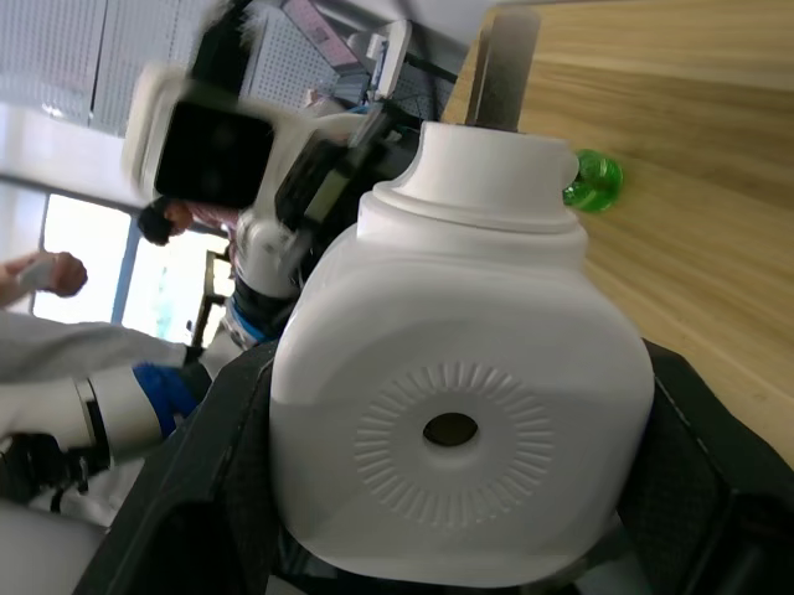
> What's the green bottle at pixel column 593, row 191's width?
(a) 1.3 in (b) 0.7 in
(a)
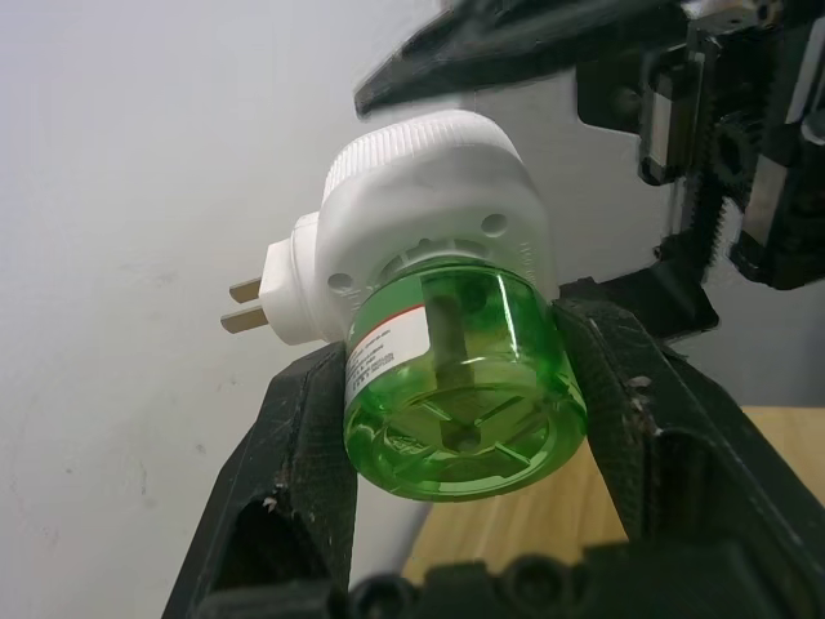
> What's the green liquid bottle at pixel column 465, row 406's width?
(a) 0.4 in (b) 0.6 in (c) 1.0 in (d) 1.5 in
(d)
